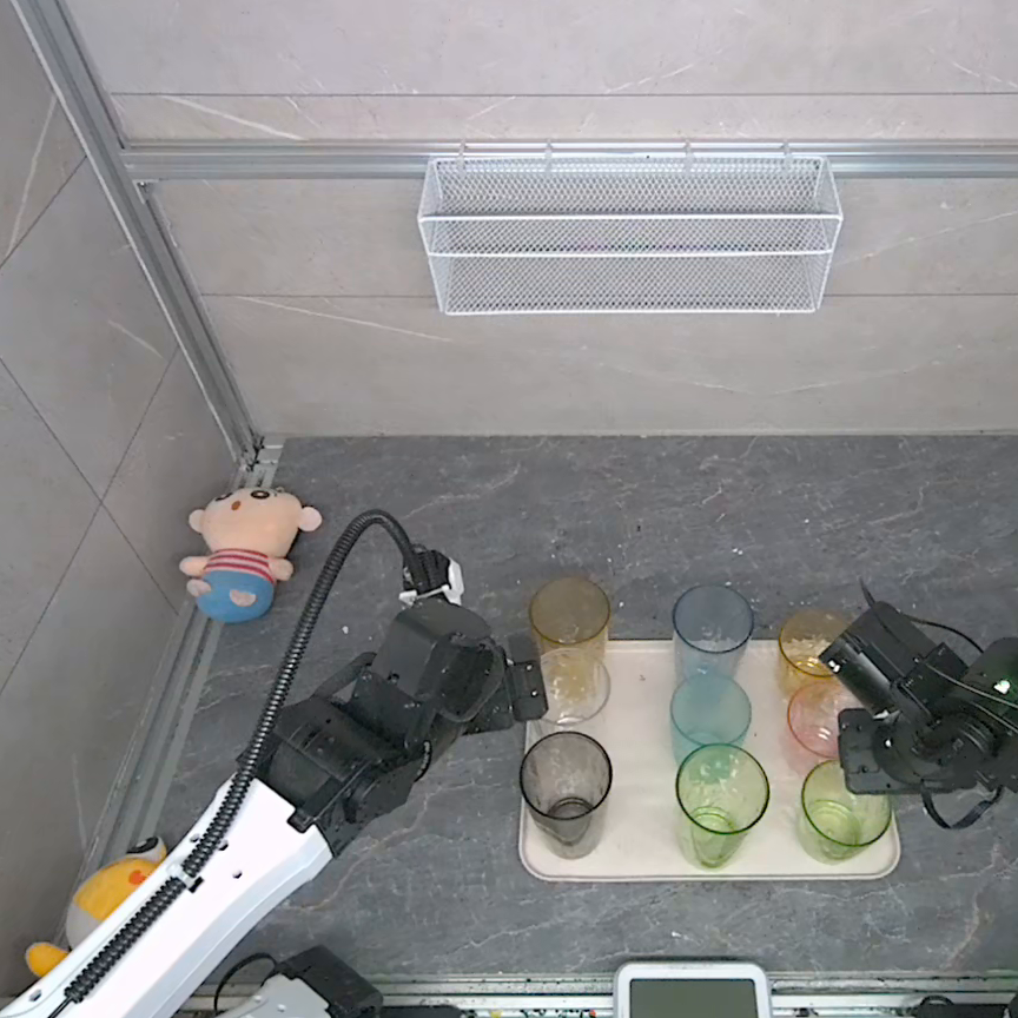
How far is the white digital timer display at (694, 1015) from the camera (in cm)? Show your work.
Edges: (615, 1015), (773, 1015)
Real size: about 13.5 cm
Size in the image = 773 - 615 = 158 px
Focal length: about 860 px
Distance from the camera = focal length * real size / size in the image = 860 * 13.5 / 158 = 73.5 cm
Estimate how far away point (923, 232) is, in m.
1.023
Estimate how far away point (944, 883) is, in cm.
85.0
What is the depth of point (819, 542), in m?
1.119
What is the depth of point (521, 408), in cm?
124.0
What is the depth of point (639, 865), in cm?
85.3
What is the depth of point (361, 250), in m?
1.039
